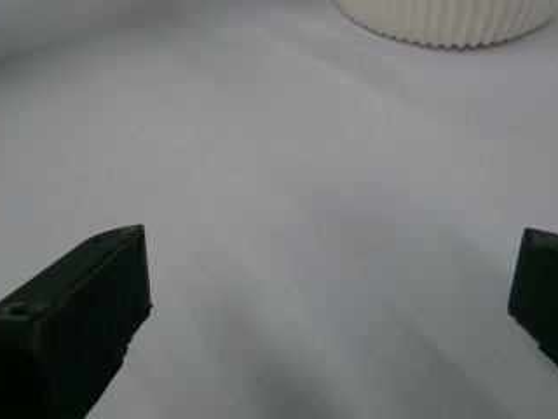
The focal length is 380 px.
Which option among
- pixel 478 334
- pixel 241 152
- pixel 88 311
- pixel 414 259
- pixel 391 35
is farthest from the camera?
pixel 391 35

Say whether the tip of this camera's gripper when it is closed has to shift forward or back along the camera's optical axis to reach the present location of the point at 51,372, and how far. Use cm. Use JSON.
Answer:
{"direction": "back", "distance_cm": 5.5}

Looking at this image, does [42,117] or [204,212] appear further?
[42,117]

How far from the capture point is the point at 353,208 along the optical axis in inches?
6.19

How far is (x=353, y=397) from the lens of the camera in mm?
113

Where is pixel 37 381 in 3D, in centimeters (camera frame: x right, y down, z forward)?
(-3.5, 2.5, 5.6)

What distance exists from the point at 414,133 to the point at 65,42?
28.1 centimetres

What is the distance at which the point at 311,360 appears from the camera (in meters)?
0.122

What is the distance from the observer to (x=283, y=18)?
0.276 m

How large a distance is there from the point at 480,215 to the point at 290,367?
0.093m

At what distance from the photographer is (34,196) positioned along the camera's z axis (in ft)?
0.632

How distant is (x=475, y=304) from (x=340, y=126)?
105mm

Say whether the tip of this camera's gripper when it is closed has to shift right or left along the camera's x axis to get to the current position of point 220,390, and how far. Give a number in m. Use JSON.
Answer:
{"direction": "left", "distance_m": 0.031}

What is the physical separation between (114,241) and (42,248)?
0.375 ft

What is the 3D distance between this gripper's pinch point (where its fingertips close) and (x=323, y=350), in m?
0.041

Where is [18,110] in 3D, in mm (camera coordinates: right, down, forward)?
(-167, -63, 247)

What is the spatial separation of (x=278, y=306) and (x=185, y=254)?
46 mm

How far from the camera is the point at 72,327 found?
6.2cm

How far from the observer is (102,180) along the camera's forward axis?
192 millimetres

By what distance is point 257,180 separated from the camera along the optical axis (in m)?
0.176

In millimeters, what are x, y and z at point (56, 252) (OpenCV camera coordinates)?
(-96, 19, 167)

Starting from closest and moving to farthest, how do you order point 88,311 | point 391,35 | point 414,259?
point 88,311, point 414,259, point 391,35

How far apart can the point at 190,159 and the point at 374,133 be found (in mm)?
92

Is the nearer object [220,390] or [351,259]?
[220,390]

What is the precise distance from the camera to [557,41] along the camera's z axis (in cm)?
21.0

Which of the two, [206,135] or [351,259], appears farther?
[206,135]

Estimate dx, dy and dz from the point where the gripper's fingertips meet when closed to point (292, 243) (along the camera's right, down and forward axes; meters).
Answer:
(-0.007, 0.007, 0.039)
